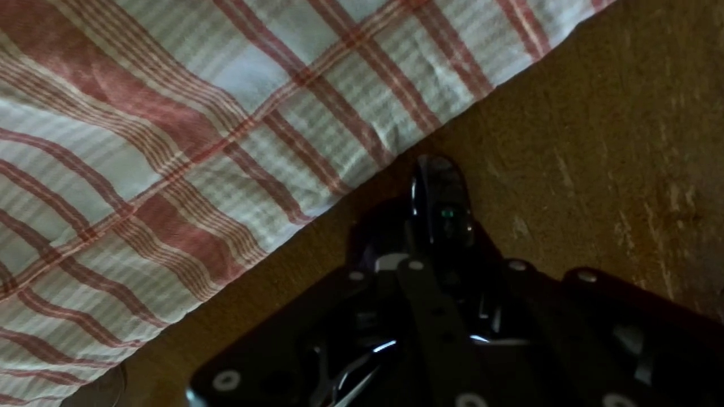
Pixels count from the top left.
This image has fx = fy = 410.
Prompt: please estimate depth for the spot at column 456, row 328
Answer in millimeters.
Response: 91 millimeters

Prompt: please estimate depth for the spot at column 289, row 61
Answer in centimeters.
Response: 18.3 centimeters

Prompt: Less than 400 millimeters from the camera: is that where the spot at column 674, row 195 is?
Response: yes

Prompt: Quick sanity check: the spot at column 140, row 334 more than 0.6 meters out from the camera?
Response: no

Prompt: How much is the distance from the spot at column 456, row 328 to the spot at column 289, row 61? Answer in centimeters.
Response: 14.0 centimeters

